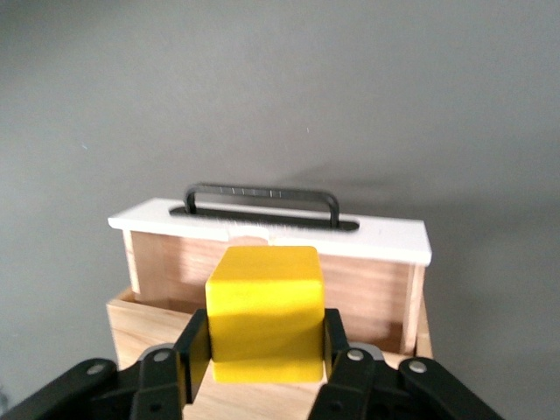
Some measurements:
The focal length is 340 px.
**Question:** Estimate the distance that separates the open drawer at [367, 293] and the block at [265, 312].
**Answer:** 24.9 centimetres

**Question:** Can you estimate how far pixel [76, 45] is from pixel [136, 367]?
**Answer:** 53.7 centimetres

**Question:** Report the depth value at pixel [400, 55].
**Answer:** 39.1 centimetres

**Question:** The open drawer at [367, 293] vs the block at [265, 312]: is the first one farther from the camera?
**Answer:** yes

